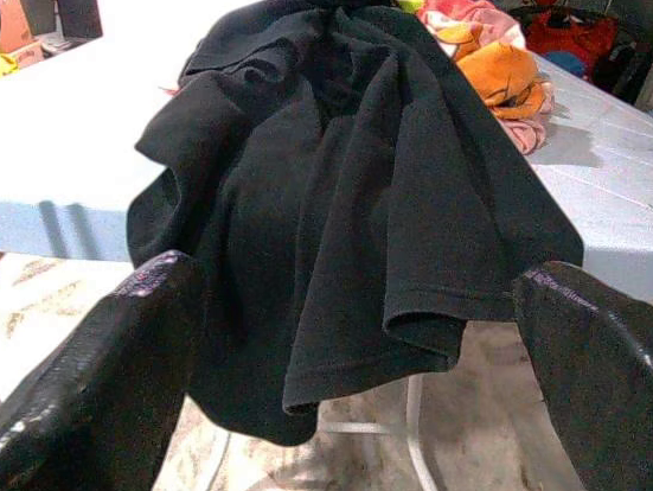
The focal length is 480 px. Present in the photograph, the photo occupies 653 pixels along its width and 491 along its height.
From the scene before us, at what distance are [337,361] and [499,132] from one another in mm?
220

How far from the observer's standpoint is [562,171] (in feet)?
1.34

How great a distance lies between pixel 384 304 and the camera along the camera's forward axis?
248 millimetres

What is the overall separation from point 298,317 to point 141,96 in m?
0.31

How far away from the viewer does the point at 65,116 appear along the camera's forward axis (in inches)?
16.28

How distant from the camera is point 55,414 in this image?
0.06m

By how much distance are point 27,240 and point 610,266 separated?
1.278ft

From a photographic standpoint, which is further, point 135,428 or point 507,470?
point 507,470

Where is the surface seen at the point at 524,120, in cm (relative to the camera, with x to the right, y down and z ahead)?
(18.0, -11.4, 43.5)

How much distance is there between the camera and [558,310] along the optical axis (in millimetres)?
86

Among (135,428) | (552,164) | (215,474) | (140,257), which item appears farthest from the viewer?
(215,474)

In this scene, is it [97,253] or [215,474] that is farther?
[215,474]

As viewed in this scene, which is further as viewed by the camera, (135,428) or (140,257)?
(140,257)

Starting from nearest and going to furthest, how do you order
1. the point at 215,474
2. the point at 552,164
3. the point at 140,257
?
the point at 140,257 < the point at 552,164 < the point at 215,474

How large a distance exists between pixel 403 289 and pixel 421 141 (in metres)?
0.11

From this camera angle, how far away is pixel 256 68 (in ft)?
1.20

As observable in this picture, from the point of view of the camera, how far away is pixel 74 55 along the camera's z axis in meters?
0.61

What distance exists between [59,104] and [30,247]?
0.20m

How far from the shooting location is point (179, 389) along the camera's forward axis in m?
0.09

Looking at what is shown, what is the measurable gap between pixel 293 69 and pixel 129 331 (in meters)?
0.34

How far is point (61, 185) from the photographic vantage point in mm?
305

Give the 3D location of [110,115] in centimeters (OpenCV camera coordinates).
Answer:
(-19.0, -11.4, 41.9)

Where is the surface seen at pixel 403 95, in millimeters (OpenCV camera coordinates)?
(57, -110, 351)
